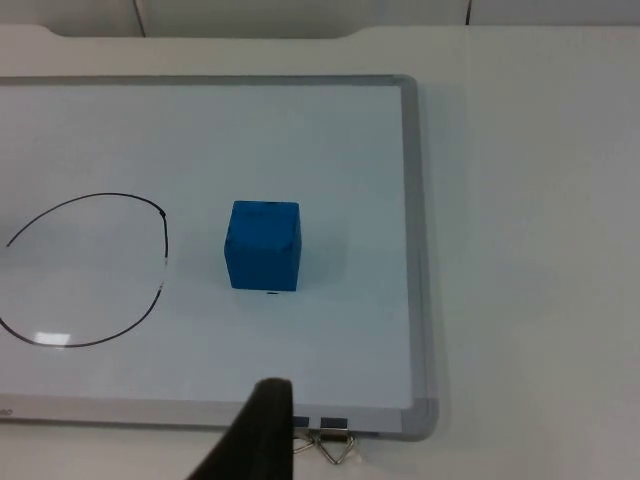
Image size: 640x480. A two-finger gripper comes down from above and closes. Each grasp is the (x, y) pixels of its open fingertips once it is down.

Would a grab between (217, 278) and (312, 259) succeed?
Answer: Yes

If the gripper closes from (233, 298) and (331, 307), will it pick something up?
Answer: No

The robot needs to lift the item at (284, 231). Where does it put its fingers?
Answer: [[220, 247], [312, 252]]

